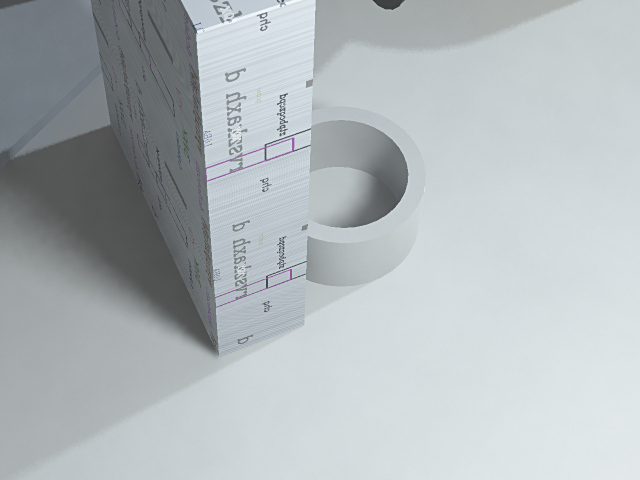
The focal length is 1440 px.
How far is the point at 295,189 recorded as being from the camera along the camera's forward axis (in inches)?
27.85

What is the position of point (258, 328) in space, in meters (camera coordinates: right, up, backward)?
(-0.035, -0.050, -0.809)

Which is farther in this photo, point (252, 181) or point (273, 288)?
point (273, 288)

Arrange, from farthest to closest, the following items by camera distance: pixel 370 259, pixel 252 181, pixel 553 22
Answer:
pixel 553 22 → pixel 370 259 → pixel 252 181

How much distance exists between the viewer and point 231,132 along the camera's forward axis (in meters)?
0.645

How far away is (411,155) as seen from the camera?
2.750 ft

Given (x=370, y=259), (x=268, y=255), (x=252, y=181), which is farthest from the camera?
(x=370, y=259)

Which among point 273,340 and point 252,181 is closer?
point 252,181

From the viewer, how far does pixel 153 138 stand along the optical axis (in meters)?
0.768

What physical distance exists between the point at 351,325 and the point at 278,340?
0.043 m

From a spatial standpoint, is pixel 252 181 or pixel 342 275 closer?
pixel 252 181

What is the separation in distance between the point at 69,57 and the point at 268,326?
23.7 centimetres

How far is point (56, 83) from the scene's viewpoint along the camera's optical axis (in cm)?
90.8

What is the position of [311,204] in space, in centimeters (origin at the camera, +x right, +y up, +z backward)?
(-0.5, 2.2, -87.6)

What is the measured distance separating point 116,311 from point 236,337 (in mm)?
77

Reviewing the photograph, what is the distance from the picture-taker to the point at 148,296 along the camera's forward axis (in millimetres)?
838

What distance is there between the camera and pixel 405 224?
2.683 ft

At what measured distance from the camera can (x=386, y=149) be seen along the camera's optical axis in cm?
85.7

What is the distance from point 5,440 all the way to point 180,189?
17.4 cm

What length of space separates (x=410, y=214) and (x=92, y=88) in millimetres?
237

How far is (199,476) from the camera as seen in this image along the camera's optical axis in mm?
779

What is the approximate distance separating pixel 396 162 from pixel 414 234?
44 millimetres

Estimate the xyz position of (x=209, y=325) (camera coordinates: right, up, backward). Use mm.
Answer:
(-62, -48, -810)
